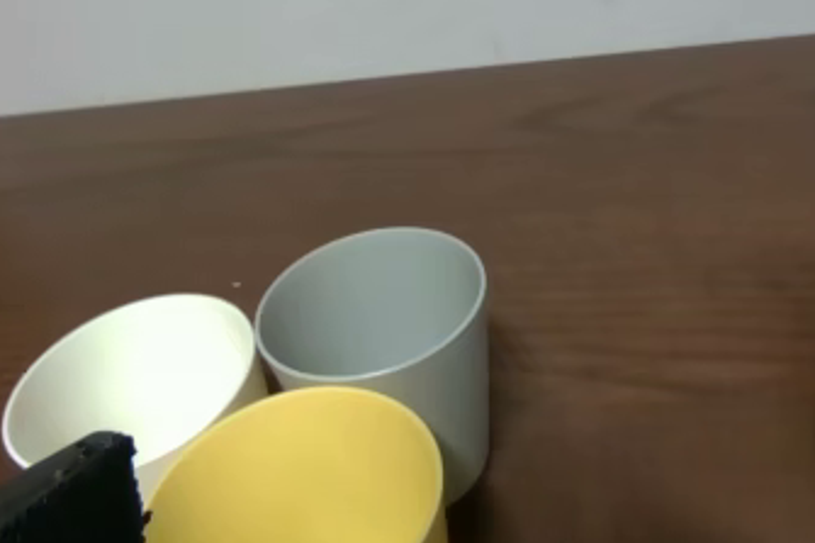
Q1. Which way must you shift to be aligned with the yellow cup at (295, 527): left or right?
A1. left

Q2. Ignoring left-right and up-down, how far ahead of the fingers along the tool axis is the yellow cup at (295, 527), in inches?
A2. 4

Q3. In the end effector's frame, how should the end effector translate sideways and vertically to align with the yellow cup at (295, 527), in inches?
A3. left 2; down 5

